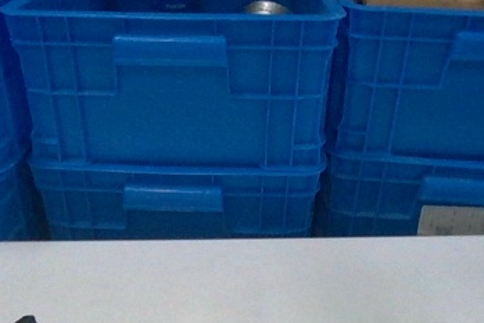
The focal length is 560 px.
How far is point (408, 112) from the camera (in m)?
0.586
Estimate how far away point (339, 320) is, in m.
0.463
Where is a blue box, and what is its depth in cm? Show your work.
Location: (210, 86)
Edge pixels: (21, 59), (330, 59)
Apparent size = 330 - 21 = 309 px
Real size ≈ 29.1 cm
Depth = focal length × real size / apparent size = 560 × 29.1 / 309 = 52.7 cm
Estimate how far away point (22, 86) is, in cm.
57.0
